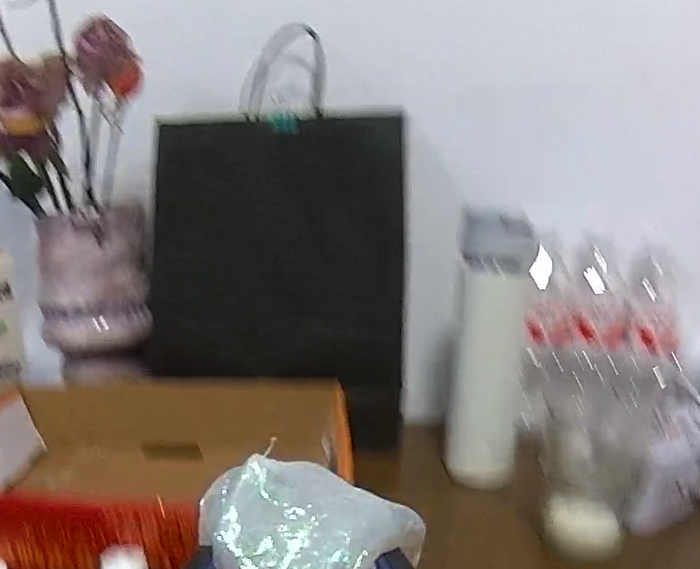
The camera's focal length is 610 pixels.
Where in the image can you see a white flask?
(487,349)
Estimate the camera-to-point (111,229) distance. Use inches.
Around 23.4 inches.
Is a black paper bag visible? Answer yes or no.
yes
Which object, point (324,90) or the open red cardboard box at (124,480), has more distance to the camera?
Point (324,90) is further.
